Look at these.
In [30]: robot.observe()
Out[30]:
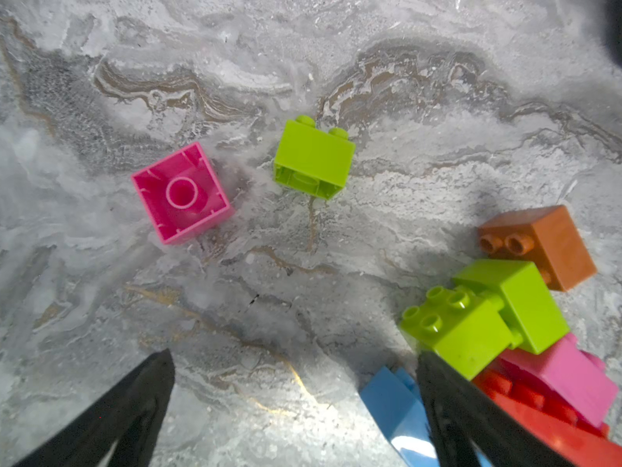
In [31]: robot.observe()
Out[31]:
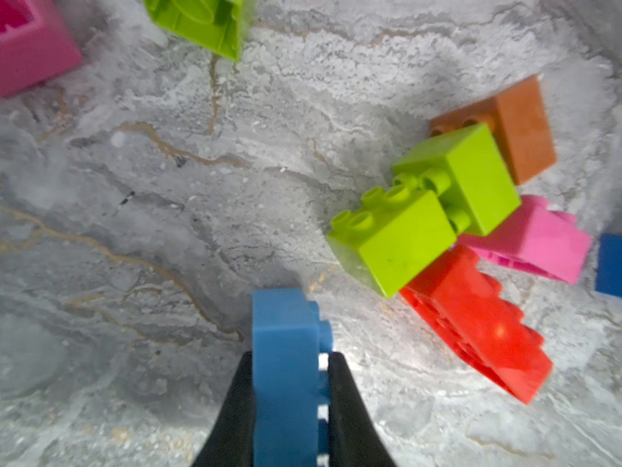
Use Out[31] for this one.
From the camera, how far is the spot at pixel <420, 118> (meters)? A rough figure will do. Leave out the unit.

0.12

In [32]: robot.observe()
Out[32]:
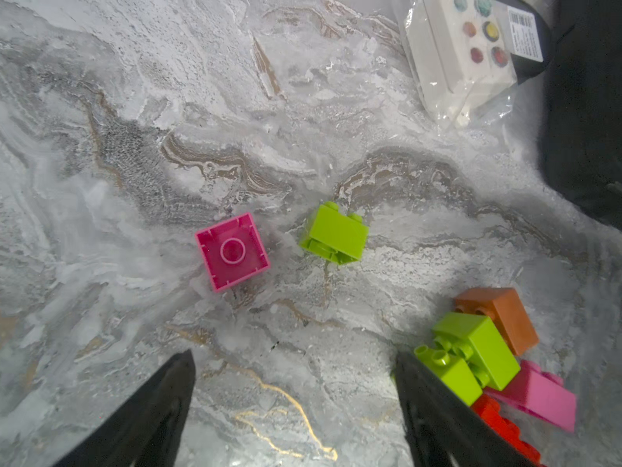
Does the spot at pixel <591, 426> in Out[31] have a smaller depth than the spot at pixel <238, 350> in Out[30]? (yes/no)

No.

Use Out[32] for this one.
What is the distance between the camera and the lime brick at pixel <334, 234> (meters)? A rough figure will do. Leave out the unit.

0.15

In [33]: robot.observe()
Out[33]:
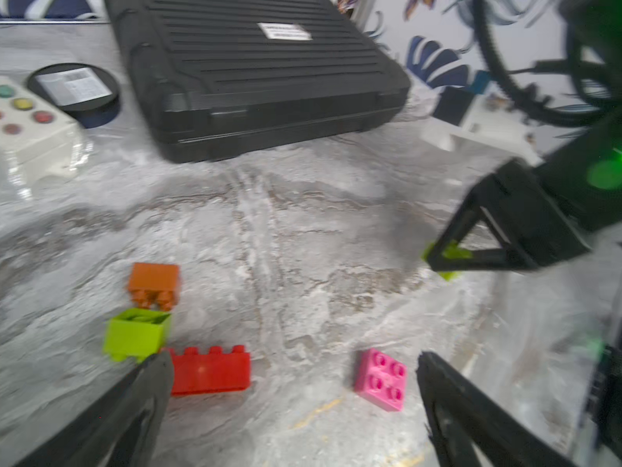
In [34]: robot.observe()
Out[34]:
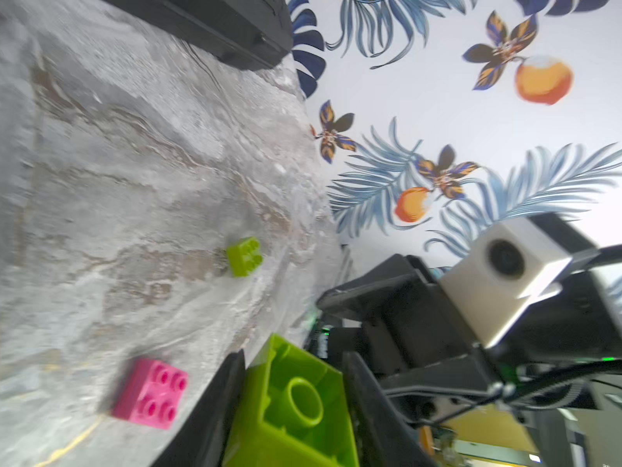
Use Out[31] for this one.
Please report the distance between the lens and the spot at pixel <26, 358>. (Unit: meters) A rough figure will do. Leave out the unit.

0.09

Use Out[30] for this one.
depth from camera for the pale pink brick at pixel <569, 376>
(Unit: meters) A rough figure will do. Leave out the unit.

0.12

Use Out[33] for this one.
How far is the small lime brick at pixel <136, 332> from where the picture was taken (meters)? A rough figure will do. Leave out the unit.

0.16

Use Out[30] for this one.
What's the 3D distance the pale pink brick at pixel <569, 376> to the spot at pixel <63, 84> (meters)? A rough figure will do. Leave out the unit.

0.27

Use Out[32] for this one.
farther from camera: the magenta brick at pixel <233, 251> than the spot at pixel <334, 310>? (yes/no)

No.

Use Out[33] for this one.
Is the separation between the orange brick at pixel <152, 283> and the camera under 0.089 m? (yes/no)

No.

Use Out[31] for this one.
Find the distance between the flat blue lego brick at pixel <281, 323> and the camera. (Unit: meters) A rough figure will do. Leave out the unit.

0.08

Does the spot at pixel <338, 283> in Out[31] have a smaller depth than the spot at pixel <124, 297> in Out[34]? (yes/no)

Yes.

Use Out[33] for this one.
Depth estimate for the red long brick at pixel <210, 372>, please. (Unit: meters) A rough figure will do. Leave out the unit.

0.17

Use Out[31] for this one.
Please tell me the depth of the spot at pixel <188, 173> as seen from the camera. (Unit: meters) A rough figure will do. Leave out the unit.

0.09

